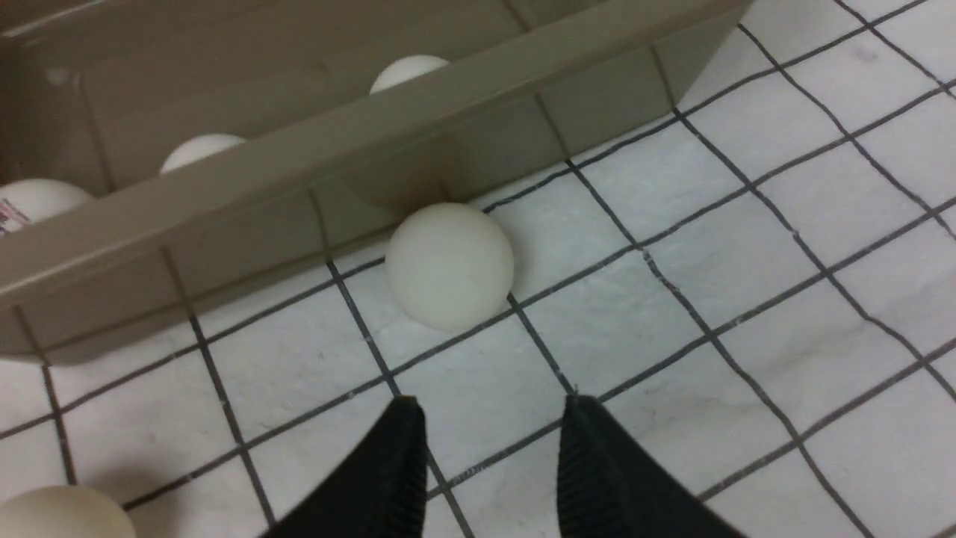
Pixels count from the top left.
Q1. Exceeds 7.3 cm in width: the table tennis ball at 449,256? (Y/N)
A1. N

